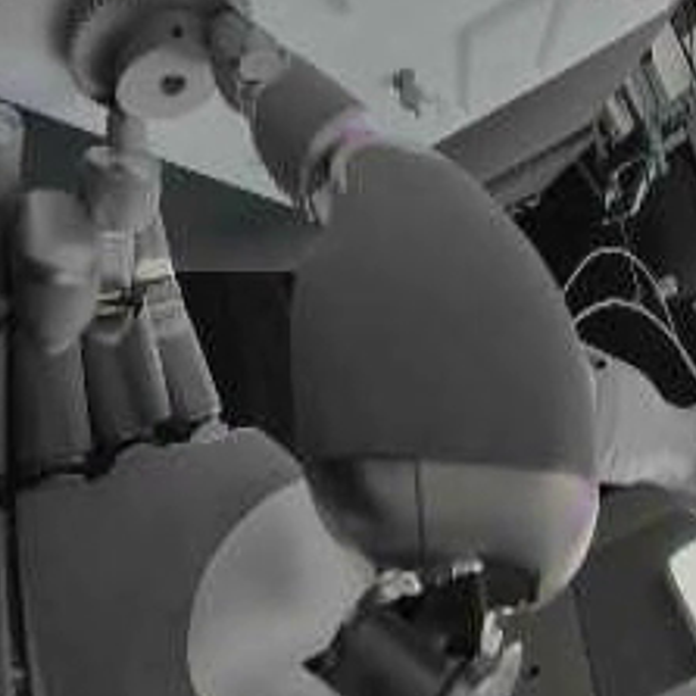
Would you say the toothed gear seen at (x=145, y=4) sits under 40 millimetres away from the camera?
no
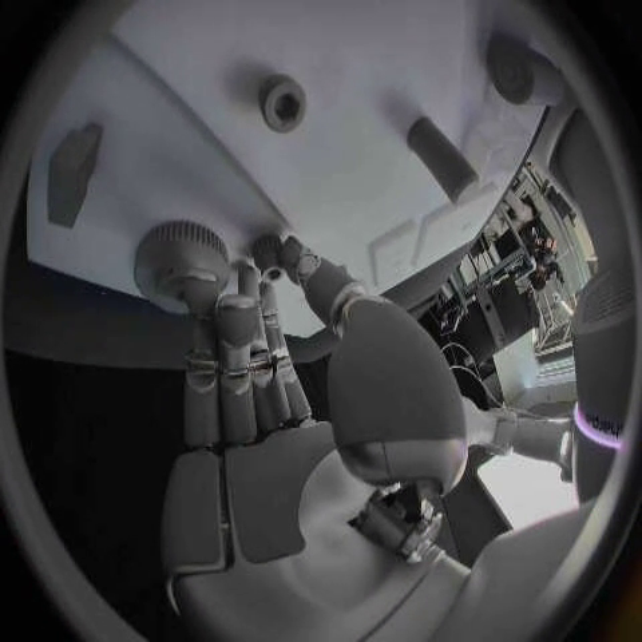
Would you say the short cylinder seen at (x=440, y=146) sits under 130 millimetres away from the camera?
yes
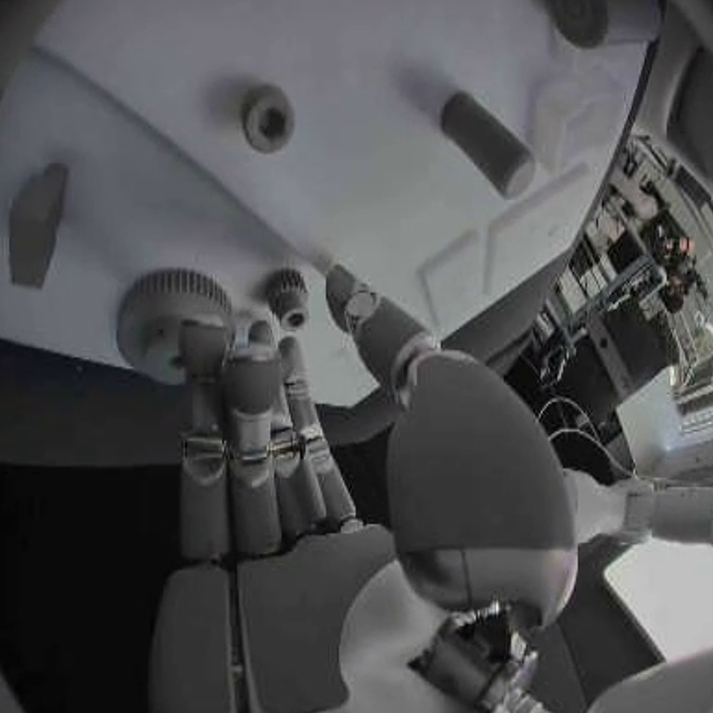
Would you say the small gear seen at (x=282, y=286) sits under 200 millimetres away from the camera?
yes
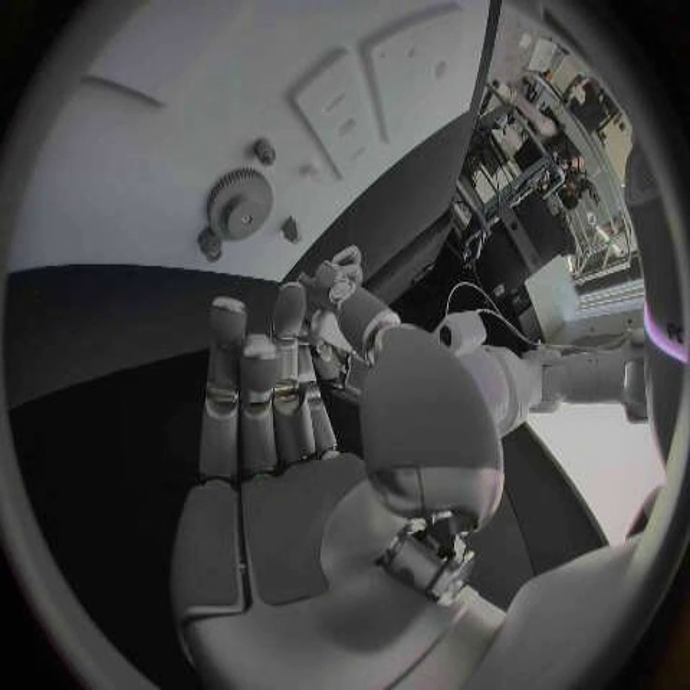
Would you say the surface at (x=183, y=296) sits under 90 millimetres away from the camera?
no
